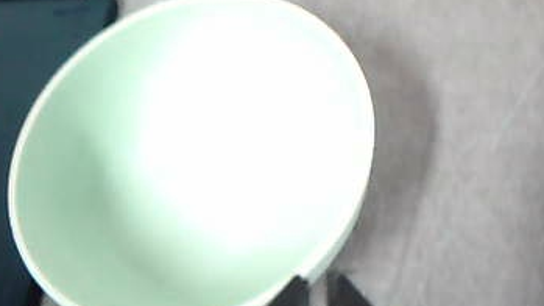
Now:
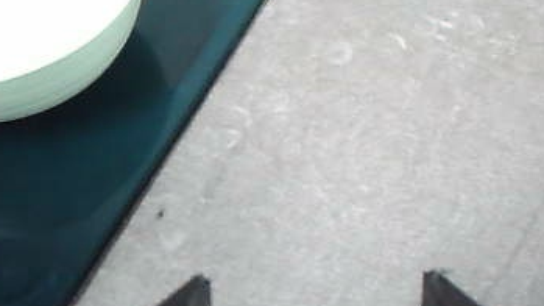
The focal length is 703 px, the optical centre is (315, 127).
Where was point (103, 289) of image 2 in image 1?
out of view
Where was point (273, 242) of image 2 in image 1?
out of view
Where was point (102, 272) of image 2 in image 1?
out of view
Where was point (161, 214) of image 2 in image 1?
out of view
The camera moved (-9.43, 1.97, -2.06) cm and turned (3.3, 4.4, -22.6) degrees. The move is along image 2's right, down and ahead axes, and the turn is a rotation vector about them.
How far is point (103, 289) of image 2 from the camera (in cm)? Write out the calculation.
Match in image 1: out of view, so can't triangulate
Depth by eye ≈ 27.1 cm
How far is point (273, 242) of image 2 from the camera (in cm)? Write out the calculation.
Match in image 1: out of view, so can't triangulate
Depth by eye ≈ 28.7 cm
